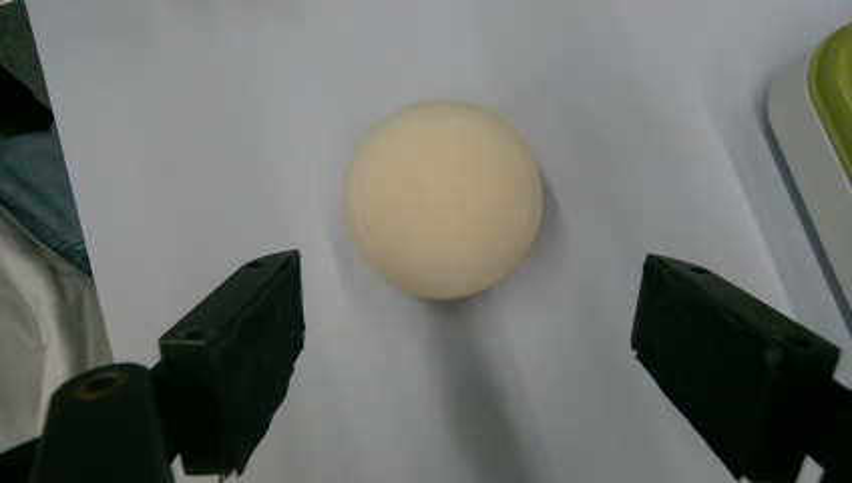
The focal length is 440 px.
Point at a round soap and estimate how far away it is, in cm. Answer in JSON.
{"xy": [443, 190], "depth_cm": 13.4}
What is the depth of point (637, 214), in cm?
16.7
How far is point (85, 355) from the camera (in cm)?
25.8
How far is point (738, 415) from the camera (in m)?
0.066
